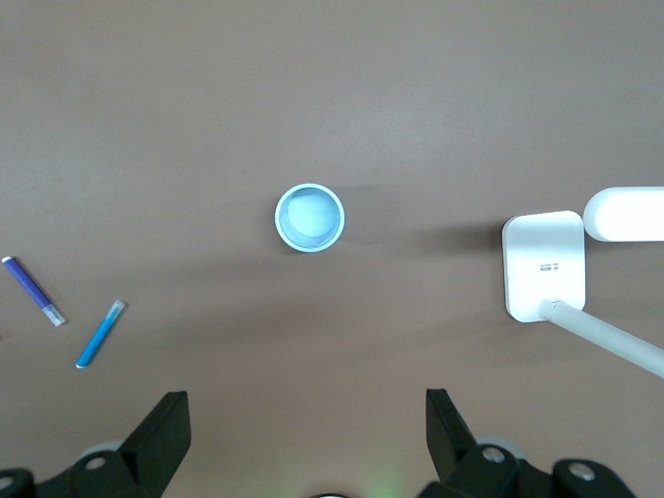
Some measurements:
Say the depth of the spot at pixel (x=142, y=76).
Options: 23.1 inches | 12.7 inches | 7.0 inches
23.1 inches
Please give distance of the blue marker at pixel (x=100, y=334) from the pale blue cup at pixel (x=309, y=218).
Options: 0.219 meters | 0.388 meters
0.388 meters
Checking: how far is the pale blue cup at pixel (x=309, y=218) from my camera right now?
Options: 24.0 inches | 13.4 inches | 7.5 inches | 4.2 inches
24.0 inches
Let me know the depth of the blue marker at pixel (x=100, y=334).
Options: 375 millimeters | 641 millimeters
641 millimeters
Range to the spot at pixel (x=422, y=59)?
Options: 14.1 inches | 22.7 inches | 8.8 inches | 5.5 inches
22.7 inches
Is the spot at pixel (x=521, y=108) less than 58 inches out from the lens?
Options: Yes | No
Yes
